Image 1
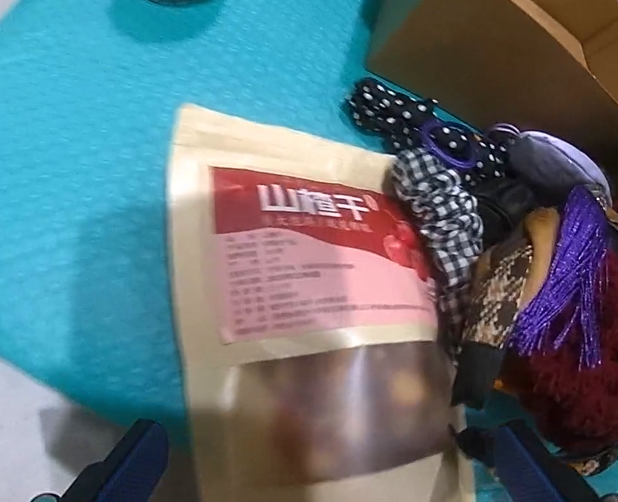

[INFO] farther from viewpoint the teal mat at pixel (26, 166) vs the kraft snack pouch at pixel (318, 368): teal mat
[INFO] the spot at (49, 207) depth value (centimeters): 13.6
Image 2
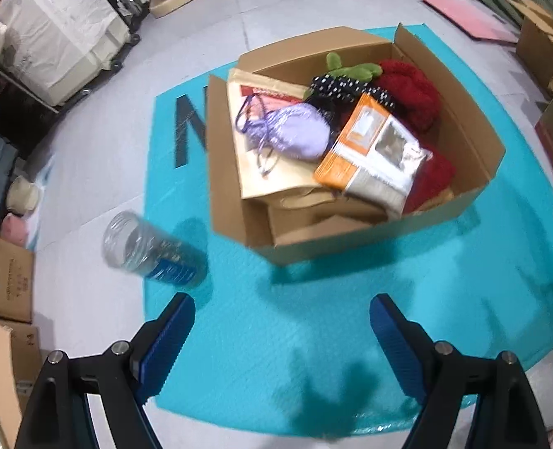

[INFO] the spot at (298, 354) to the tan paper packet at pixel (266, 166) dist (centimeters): 20.3
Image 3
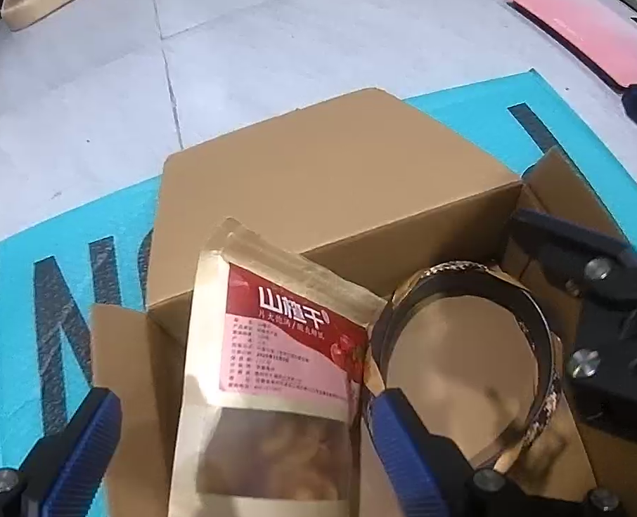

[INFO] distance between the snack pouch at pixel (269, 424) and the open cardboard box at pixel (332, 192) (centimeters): 14.8
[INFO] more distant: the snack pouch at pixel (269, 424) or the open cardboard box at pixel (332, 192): open cardboard box
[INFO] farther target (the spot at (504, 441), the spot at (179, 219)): spot at (179, 219)
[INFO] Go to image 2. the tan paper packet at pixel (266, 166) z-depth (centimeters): 24.5
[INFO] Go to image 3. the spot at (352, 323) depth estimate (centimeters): 26.2
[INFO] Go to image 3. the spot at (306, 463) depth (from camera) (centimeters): 18.4
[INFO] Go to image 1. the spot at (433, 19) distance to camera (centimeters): 15.0
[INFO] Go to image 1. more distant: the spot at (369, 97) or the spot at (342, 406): spot at (369, 97)
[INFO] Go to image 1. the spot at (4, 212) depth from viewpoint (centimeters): 12.9
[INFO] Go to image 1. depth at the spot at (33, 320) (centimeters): 12.4
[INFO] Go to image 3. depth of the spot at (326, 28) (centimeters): 54.7
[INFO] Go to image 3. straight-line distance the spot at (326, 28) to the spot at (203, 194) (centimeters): 37.1
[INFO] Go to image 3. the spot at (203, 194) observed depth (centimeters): 31.5
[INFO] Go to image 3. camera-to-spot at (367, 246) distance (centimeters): 24.0
